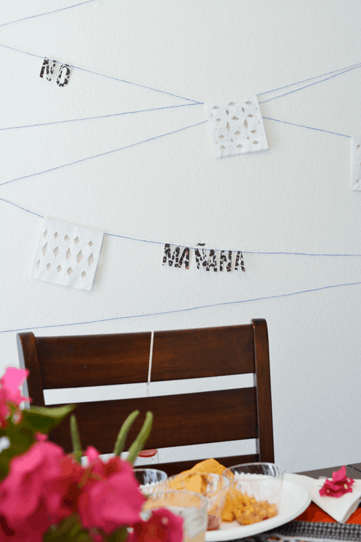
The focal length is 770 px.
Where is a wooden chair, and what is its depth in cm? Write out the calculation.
Position in the image: (165, 366)
Edges: (21, 364), (270, 398)
Size in pixels = √((270 - 21)² + (398 - 364)²) = 251 px
Actual size ≈ 41.0 cm
Distance = focal length × actual size / size in pixels = 770 × 41.0 / 251 = 125.8 cm
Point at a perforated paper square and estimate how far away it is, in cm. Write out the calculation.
Position in the image: (67, 255)
Edges: (38, 241), (96, 267)
Size in pixels = √((96 - 38)² + (267 - 241)²) = 64 px
Actual size ≈ 15.6 cm
Distance = focal length × actual size / size in pixels = 770 × 15.6 / 64 = 187.7 cm
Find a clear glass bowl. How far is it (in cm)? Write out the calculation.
Position in the image: (255, 491)
Edges: (249, 524), (259, 463)
Size in pixels = √((259 - 249)² + (524 - 463)²) = 62 px
Actual size ≈ 7.5 cm
Distance = focal length × actual size / size in pixels = 770 × 7.5 / 62 = 93.1 cm
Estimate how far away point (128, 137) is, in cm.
193.5
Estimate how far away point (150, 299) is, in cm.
193.8
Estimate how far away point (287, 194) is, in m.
2.05
